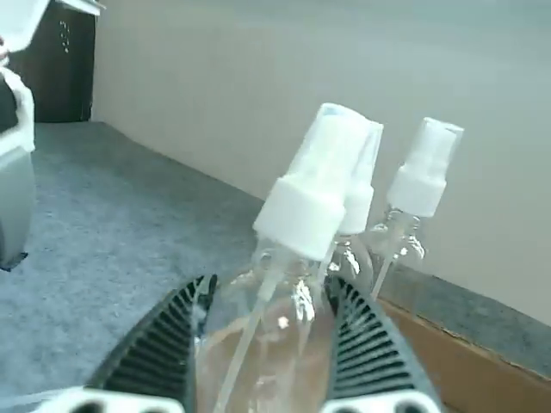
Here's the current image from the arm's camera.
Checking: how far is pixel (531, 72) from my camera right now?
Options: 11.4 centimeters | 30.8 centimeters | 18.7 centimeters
30.8 centimeters
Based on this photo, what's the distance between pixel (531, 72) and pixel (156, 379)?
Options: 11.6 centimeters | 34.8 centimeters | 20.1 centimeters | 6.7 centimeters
34.8 centimeters
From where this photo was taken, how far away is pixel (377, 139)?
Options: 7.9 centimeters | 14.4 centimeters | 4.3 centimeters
14.4 centimeters
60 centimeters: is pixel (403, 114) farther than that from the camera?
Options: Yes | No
No
